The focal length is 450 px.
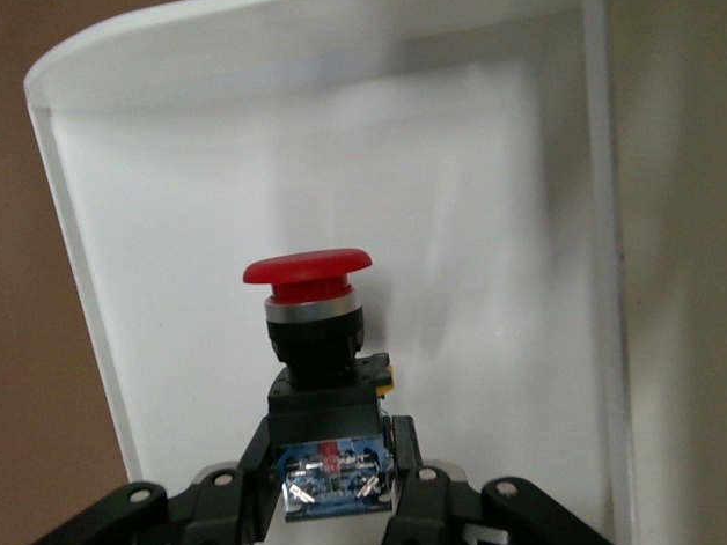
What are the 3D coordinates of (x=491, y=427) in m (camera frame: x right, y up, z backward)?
(0.058, -0.070, -0.202)

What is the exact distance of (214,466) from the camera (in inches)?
4.95

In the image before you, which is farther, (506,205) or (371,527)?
(371,527)

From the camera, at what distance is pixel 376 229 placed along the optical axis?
18.8cm

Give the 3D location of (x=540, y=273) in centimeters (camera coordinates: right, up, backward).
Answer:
(7.3, 0.0, -18.4)

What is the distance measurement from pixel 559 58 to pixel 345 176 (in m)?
0.092

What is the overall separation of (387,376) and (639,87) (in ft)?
0.461

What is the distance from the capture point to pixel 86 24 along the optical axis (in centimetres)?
33.2

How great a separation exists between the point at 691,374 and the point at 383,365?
13.4cm

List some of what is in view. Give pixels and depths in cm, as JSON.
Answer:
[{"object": "red button", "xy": [308, 269], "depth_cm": 12.7}]

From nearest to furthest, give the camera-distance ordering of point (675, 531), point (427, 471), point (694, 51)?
point (427, 471) → point (694, 51) → point (675, 531)

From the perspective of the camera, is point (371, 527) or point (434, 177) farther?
point (371, 527)

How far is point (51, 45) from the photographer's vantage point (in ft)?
1.104

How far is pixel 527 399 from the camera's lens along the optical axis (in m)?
0.196

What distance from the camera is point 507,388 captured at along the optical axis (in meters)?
0.196

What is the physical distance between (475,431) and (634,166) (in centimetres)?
12.9

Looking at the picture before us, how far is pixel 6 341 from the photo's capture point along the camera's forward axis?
0.392 metres

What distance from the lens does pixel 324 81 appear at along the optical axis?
17.8 centimetres
